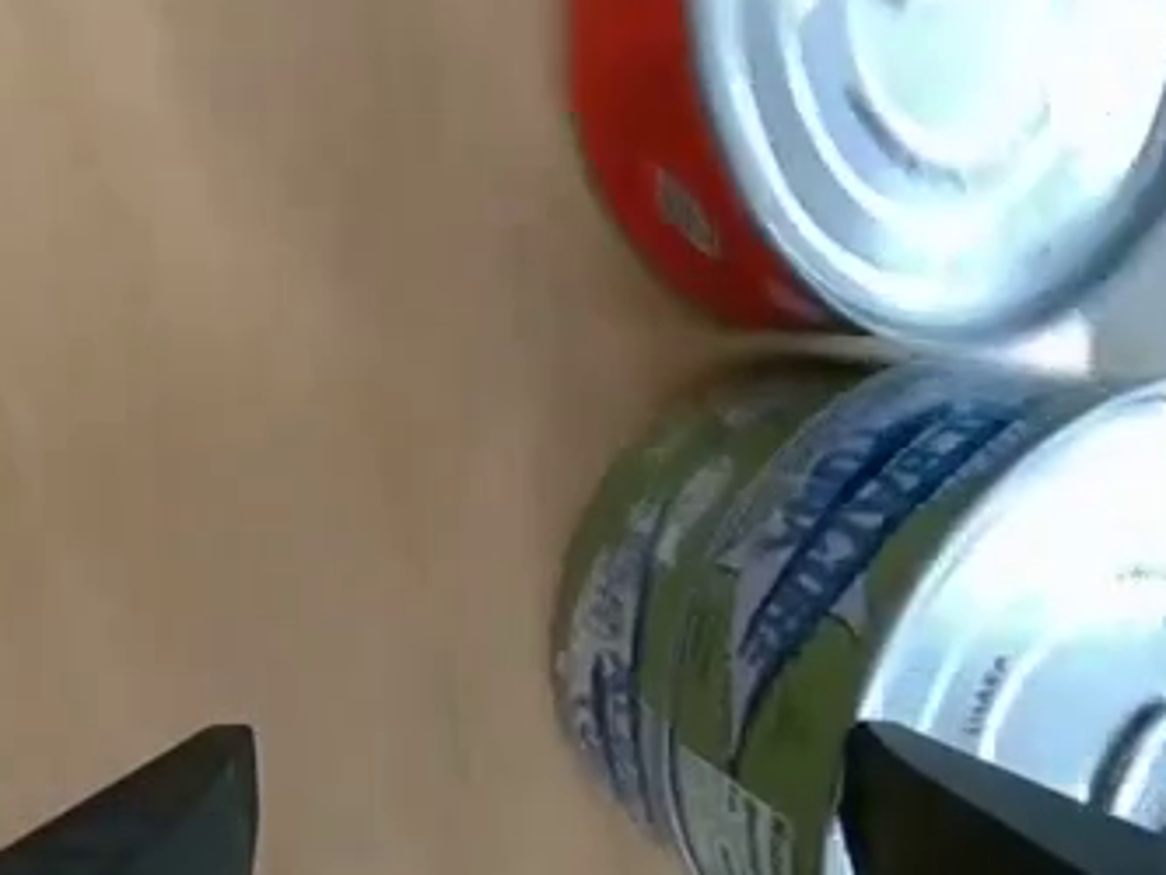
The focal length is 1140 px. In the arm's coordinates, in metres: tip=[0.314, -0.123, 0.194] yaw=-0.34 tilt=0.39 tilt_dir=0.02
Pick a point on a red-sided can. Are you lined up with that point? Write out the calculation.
Red-sided can: pixel (908, 120)
Spot straight below the gripper: (388, 622)
Error right in the picture ≈ 0.055 m
Error up in the picture ≈ 0.065 m
Picture right, in the arm's axes = (cos(yaw), sin(yaw)) = (cos(-0.34), sin(-0.34)) = (0.943, -0.333)
Picture up, in the arm's axes = (-sin(yaw), cos(yaw)) = (0.333, 0.943)
Move = error right * picture right + error up * picture up = 0.055 * (0.943, -0.333) + 0.065 * (0.333, 0.943) = (0.074, 0.043) m
Target = tip + move = (0.314, -0.123) + (0.074, 0.043) = (0.388, -0.080) m
Length of the move = sqrt(0.074^2 + 0.043^2) = 0.086 m
Lined up (within 0.02 m)? 0.086 >= 0.02, so no
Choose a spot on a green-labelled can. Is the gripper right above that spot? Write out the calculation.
Green-labelled can: pixel (961, 694)
Spot straight below the gripper: (388, 622)
Error right in the picture ≈ 0.045 m
Error up in the picture ≈ 0.003 m
Picture right, in the arm's axes = (cos(yaw), sin(yaw)) = (cos(-0.34), sin(-0.34)) = (0.943, -0.333)
Picture up, in the arm's axes = (-sin(yaw), cos(yaw)) = (0.333, 0.943)
Move = error right * picture right + error up * picture up = 0.045 * (0.943, -0.333) + 0.003 * (0.333, 0.943) = (0.043, -0.012) m
Target = tip + move = (0.314, -0.123) + (0.043, -0.012) = (0.357, -0.135) m
Length of the move = sqrt(0.043^2 + (-0.012)^2) = 0.045 m
Lined up (within 0.02 m)? 0.045 >= 0.02, so no
